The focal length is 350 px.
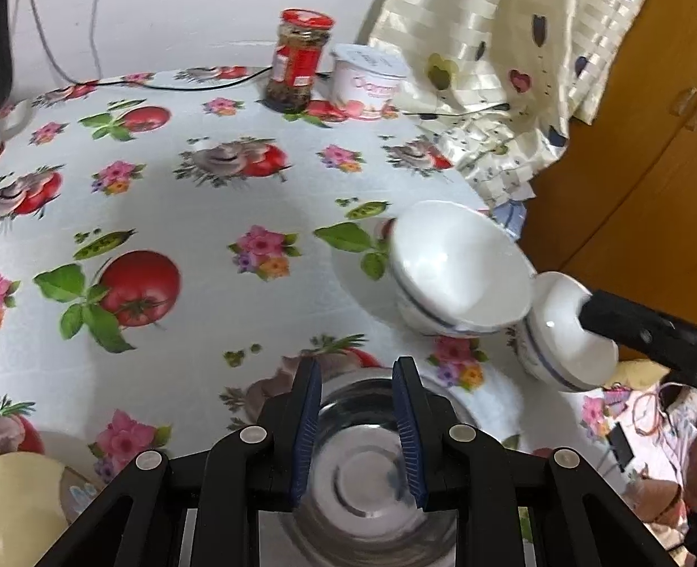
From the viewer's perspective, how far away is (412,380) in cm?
10.4

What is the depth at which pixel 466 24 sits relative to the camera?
450 mm

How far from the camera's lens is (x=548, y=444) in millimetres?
239

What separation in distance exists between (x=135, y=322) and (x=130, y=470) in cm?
17.4

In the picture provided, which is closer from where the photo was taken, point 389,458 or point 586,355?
point 389,458

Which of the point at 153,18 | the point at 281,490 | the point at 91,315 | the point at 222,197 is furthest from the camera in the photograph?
the point at 153,18

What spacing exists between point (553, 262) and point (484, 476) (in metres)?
1.083

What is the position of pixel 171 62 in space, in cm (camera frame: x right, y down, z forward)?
(-32.5, -40.3, 48.4)

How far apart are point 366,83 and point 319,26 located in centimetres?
10.7

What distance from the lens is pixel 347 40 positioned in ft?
1.915

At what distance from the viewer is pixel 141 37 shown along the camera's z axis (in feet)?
1.365

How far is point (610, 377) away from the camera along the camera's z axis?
219mm

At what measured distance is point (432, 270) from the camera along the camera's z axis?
26.7cm

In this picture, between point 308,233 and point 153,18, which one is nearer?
point 308,233

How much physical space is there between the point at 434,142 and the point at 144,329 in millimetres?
564

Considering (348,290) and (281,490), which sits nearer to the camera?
(281,490)

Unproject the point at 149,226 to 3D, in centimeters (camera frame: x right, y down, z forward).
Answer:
(-16.6, -4.7, 25.5)

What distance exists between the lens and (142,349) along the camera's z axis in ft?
0.654

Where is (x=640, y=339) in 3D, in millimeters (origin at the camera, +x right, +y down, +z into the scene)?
(140, 28, 122)

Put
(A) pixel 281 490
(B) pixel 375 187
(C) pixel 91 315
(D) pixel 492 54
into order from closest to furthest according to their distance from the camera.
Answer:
1. (A) pixel 281 490
2. (C) pixel 91 315
3. (B) pixel 375 187
4. (D) pixel 492 54

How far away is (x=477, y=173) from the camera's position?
59.0 cm

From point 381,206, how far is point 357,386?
211mm

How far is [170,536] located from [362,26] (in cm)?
77.2
